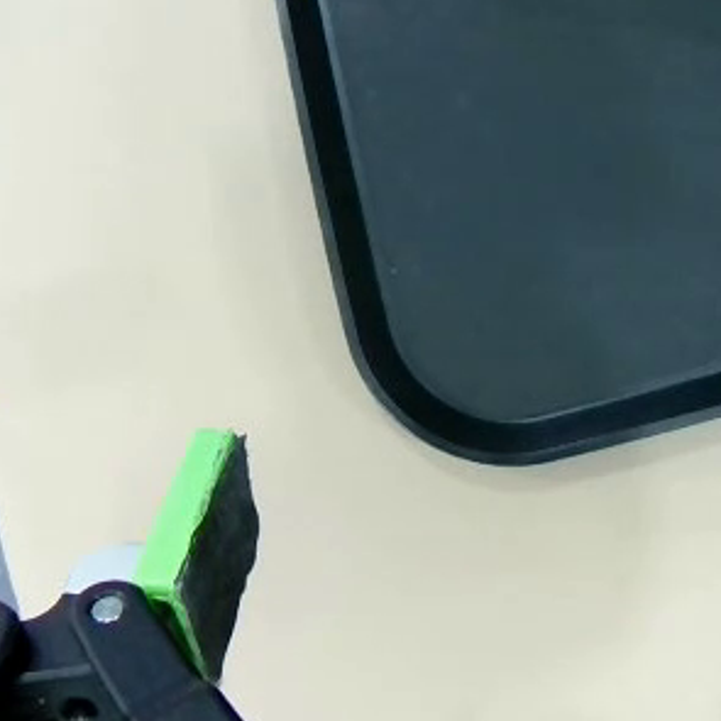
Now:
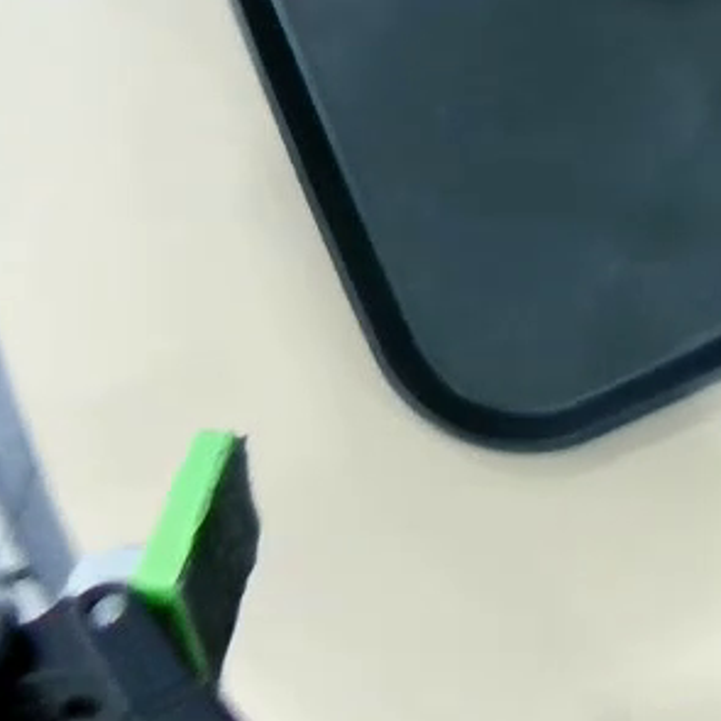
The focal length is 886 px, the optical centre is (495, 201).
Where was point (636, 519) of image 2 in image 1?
[577, 547]
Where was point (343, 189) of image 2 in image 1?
[343, 159]
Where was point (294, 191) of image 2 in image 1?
[290, 151]
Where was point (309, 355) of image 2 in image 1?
[273, 322]
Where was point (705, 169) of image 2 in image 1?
[710, 214]
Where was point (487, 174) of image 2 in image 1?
[494, 174]
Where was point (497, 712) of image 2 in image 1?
[399, 717]
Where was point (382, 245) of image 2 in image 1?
[372, 225]
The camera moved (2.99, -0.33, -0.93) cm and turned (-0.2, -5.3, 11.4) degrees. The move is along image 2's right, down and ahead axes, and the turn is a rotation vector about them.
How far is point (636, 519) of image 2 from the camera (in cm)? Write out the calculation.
In image 1: (577, 547)
Lens distortion: too large to triangulate
Depth: about 31.0 cm
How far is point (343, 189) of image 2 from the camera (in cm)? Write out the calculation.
In image 1: (343, 159)
Lens distortion: small
Without the rotation = (343, 159) rotated by (0.2, 5.3, -11.4) degrees = (420, 179)
Parallax in x = 420 - 343 = 77 px
Pixels from centre = 420 - 495 = -75 px
Depth = (focal length * move right - pixels from centre * move ahead) / parallax = (886 * 2.99 - (-75) * (-0.93)) / 77 = (2649.14 - 69.75) / 77 = 2579.39 / 77 = 33.5 cm
